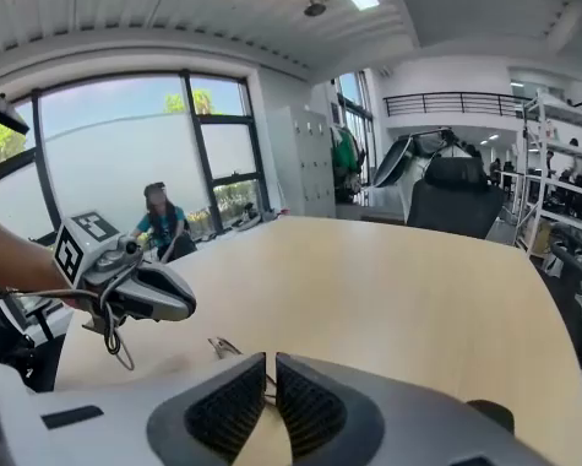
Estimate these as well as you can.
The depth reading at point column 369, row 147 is 5.49 metres.
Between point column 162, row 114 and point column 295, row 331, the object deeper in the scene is point column 162, row 114.
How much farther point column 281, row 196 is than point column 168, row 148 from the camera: 0.96 metres.
